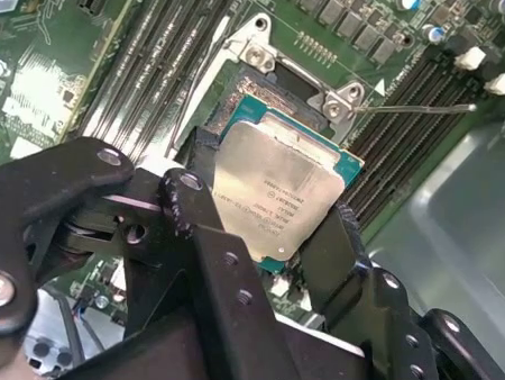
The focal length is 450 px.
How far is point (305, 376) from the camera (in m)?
0.08
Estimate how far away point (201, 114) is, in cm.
22.0
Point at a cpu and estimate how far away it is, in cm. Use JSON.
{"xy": [277, 192], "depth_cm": 14.6}
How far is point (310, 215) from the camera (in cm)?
15.1
